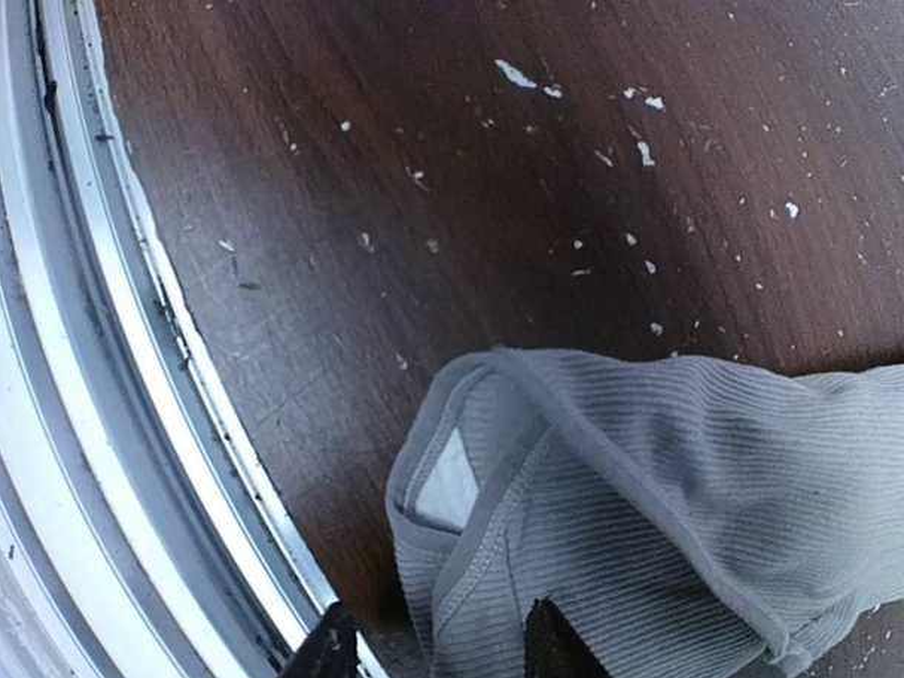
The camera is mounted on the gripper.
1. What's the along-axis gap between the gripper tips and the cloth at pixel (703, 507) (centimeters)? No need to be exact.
1 centimeter
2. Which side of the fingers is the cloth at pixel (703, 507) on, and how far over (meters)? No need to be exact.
right: 0.06 meters
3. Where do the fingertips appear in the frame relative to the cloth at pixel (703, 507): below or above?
below
